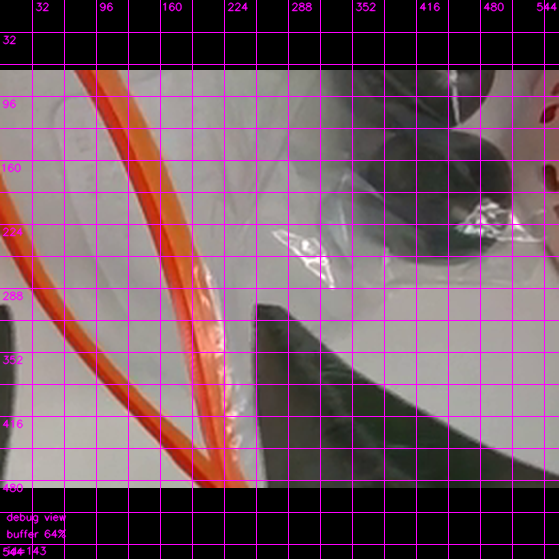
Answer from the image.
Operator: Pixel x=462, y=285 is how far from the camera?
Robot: 0.451 meters
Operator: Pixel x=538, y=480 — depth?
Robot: 0.080 meters
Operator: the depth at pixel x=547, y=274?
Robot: 0.514 meters
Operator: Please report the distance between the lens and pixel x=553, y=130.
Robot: 0.466 meters
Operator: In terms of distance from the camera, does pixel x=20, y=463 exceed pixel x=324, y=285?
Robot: No
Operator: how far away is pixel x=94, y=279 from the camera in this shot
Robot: 0.289 meters
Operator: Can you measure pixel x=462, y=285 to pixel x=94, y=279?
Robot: 0.226 meters
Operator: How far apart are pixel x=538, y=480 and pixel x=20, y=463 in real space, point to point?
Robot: 0.221 meters
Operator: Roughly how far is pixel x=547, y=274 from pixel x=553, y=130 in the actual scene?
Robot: 0.091 meters
